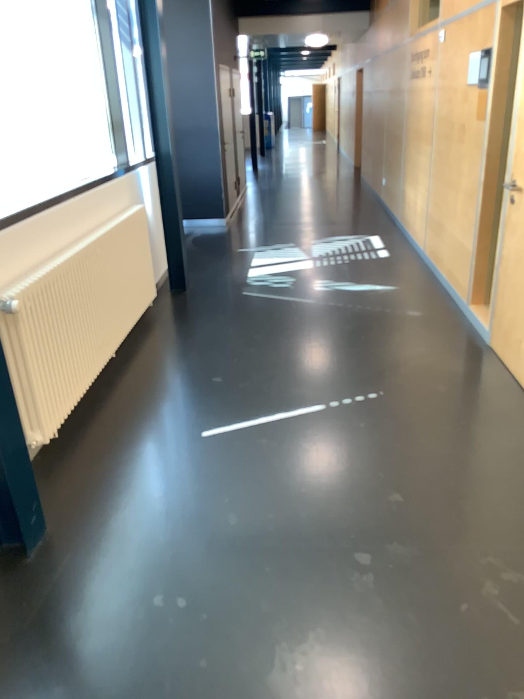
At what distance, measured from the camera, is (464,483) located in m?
2.49

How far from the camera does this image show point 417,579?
1995 millimetres

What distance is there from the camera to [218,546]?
219 cm

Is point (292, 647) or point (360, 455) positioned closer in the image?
point (292, 647)

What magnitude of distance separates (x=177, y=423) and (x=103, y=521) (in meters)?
0.79

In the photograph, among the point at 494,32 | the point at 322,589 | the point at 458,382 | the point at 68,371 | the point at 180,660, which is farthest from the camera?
the point at 494,32

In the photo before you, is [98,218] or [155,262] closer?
[98,218]

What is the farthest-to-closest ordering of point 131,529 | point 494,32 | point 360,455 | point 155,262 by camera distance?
point 155,262 > point 494,32 > point 360,455 > point 131,529

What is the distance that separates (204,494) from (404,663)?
1068 millimetres

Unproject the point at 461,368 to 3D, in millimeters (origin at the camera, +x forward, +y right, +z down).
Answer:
(3479, 1212, 162)

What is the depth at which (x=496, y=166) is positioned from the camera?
12.5ft

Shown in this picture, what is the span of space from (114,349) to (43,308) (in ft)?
3.87

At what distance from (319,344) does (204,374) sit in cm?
85

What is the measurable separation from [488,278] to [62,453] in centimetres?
292

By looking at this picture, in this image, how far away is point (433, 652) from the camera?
1737 millimetres

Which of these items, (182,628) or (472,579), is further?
(472,579)

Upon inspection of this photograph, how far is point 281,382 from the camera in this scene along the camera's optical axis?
344 cm

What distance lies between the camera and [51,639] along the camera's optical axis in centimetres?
184

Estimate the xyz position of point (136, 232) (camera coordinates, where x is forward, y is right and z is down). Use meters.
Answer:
(4.30, -0.93, -0.82)

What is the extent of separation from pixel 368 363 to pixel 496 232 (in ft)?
4.22

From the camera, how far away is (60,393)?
285cm

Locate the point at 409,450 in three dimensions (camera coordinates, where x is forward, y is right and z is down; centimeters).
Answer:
(272, 70, 51)

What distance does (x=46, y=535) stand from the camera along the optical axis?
2275mm
